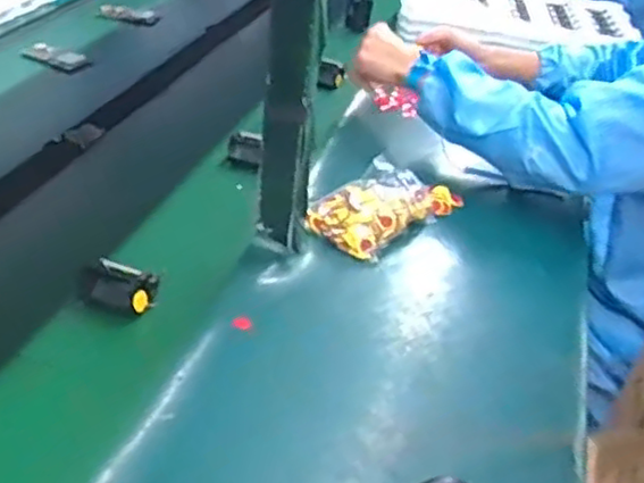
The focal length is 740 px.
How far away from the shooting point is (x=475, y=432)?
2.093 feet

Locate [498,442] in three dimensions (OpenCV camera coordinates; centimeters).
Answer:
(14.2, 16.7, 62.9)

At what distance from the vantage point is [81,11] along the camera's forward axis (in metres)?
1.39

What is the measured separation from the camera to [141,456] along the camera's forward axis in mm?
555

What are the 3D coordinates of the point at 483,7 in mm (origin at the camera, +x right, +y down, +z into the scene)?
(288, -429, 1427)

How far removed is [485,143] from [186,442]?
22.56 inches

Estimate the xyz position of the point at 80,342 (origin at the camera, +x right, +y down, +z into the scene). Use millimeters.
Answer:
(-219, 91, 645)

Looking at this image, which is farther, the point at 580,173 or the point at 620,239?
the point at 620,239

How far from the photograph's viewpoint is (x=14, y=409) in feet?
1.96

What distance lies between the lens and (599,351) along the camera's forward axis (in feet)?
3.58

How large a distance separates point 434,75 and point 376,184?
0.632 ft

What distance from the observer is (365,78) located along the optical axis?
1117mm

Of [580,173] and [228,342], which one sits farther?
[580,173]

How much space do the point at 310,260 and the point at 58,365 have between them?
0.30 meters

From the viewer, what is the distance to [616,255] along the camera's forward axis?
1.05 meters

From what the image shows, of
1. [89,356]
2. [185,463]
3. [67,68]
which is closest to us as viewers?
[185,463]

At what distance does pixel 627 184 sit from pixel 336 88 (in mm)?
455

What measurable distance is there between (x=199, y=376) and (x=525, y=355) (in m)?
0.31

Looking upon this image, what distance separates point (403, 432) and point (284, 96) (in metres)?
0.33

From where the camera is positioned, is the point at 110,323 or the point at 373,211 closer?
the point at 110,323

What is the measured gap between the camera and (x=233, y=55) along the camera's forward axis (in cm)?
117.7

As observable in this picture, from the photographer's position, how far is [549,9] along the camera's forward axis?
1.48 m

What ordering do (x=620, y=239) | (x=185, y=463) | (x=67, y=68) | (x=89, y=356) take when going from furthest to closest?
1. (x=67, y=68)
2. (x=620, y=239)
3. (x=89, y=356)
4. (x=185, y=463)
